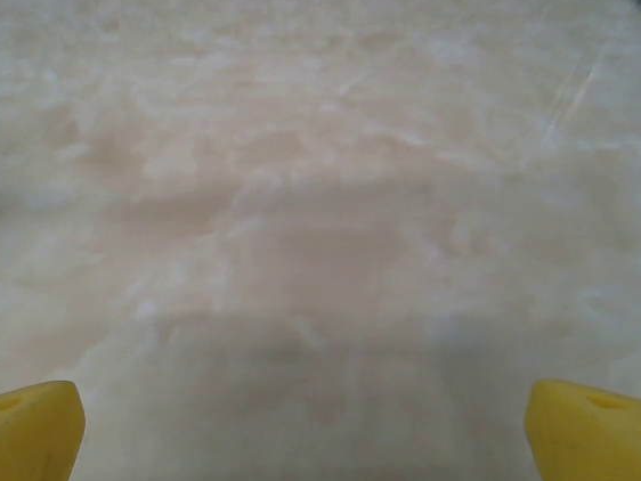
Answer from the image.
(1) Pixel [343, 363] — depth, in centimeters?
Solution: 16.1 centimeters.
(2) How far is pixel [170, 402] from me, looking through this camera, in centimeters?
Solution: 15.1 centimeters.
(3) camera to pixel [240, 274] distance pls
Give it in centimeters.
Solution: 18.3 centimeters.
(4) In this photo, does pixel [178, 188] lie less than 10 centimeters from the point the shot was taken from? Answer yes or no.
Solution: No.
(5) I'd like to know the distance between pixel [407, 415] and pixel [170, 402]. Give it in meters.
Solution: 0.080 meters.
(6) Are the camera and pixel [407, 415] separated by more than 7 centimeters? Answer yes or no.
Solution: Yes.
